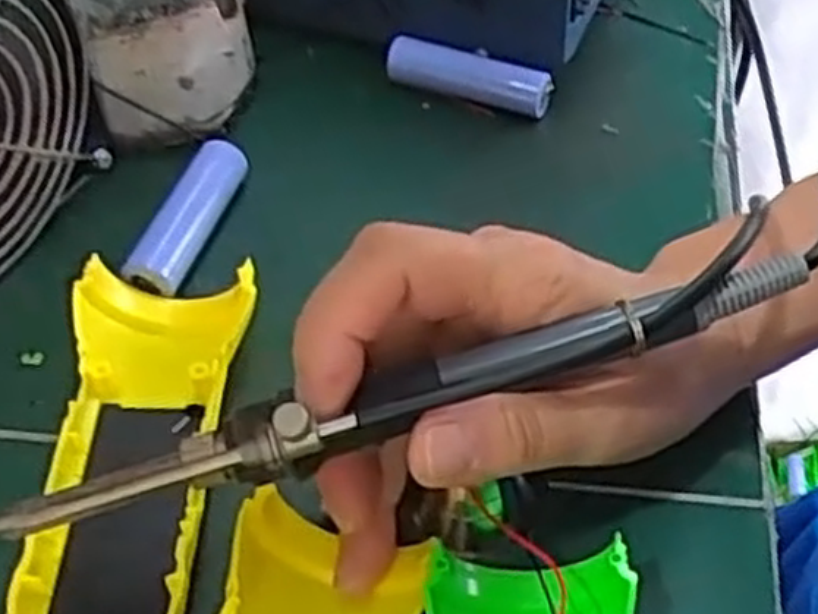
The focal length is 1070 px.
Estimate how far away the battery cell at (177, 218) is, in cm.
37.1
